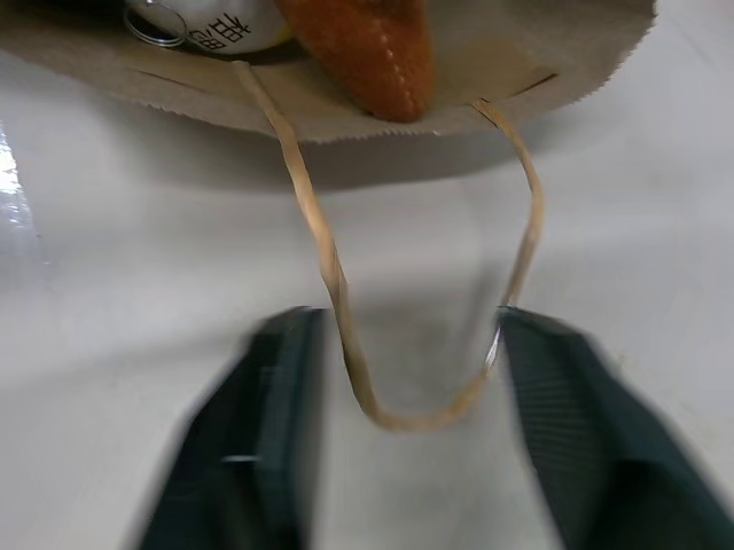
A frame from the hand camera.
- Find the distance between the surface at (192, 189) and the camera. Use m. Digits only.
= 0.153
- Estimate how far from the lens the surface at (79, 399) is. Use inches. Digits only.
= 4.7
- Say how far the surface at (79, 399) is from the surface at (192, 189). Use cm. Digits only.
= 7.3
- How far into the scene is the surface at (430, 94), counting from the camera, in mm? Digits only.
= 156
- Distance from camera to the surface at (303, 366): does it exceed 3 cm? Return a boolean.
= True
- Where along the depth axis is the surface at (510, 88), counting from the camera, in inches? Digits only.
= 6.4
